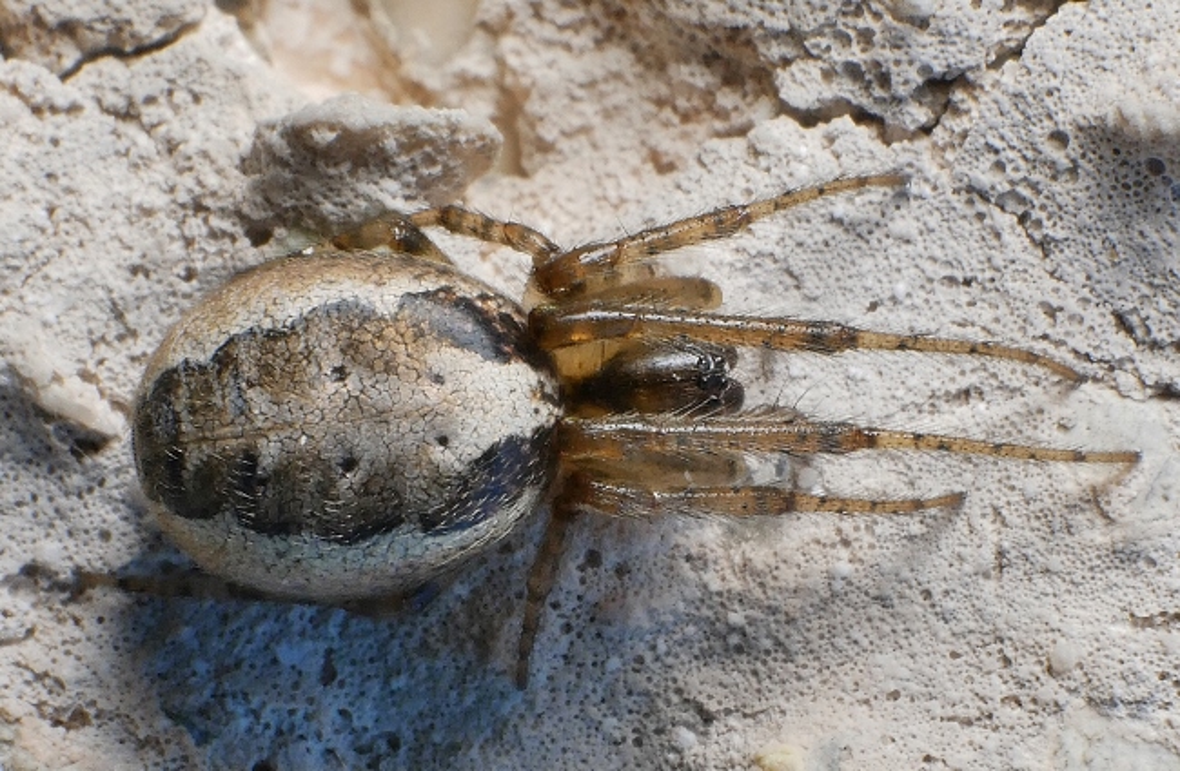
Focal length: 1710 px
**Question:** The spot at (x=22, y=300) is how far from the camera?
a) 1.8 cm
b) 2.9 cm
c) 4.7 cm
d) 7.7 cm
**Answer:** b

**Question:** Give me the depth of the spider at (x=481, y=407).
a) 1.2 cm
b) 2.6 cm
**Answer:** b

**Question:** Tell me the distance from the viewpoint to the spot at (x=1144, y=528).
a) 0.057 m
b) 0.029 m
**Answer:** b

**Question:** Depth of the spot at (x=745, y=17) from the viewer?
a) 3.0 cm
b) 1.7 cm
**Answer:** a

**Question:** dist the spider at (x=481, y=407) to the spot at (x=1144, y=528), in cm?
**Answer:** 1.1 cm

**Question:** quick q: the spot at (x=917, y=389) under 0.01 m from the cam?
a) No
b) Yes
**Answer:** a

